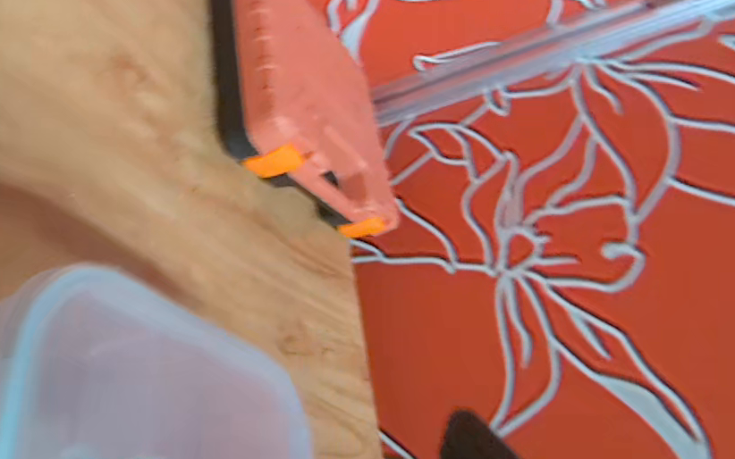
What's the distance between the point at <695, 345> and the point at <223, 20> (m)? Approximately 0.469m
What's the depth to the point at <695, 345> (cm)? Approximately 63.2cm
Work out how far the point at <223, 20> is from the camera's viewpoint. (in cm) Approximately 47.5cm
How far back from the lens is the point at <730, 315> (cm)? Approximately 62.7cm
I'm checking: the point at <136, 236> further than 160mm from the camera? Yep
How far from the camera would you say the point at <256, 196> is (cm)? Approximately 49.8cm
